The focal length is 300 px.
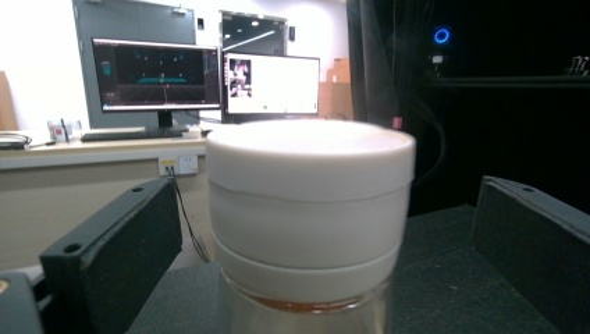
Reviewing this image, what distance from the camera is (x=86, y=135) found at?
1365 mm

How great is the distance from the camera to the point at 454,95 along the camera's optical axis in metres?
1.387

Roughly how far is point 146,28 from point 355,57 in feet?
8.863

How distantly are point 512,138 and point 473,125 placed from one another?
0.173m

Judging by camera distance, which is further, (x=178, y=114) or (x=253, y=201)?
(x=178, y=114)

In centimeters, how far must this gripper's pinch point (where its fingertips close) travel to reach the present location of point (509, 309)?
20.7

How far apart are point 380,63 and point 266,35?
2705mm

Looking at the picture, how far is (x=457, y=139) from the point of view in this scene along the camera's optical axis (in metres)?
1.408

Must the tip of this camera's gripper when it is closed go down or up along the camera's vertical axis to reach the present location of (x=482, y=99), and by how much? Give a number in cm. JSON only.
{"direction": "up", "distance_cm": 29.0}

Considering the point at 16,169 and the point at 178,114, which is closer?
the point at 16,169

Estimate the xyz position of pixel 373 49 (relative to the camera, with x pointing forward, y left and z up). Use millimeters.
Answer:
(1477, -392, 575)

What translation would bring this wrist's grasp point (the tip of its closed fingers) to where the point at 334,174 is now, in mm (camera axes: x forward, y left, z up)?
(-43, 1, 5)

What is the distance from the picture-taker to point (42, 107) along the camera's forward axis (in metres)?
3.169

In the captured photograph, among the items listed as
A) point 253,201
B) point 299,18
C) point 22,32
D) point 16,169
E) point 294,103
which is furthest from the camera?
point 299,18

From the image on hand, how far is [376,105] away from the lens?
1.516m

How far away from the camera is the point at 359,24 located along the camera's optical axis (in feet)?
5.315

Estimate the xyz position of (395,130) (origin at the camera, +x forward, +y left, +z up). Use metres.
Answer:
(1.479, -0.501, 0.179)

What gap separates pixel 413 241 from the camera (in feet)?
1.035

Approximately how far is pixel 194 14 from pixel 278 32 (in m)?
1.038

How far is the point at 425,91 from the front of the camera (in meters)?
1.442

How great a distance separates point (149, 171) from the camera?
1.353 m

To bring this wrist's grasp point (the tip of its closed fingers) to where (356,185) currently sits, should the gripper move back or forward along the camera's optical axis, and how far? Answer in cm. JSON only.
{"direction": "back", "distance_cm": 4.2}

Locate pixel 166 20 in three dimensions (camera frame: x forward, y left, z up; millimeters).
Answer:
(3409, 1448, 1665)

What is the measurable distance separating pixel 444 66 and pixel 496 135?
381mm

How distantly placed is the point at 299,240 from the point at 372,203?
0.020m

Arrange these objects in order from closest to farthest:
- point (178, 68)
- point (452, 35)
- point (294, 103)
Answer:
point (452, 35), point (178, 68), point (294, 103)
